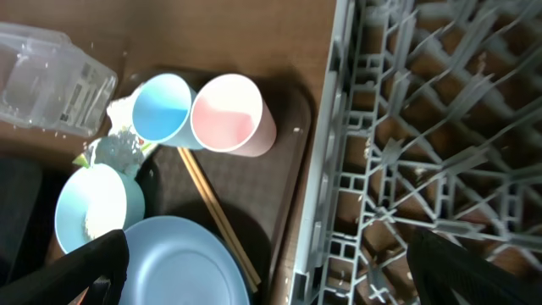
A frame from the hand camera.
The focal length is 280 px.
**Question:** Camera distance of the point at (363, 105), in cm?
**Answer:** 30.1 centimeters

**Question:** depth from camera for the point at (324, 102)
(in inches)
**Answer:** 8.7 inches

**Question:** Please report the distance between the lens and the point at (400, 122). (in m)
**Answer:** 0.281 meters

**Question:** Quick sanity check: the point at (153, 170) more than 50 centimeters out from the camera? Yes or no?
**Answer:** no

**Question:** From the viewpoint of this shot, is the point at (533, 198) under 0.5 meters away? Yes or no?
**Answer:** yes

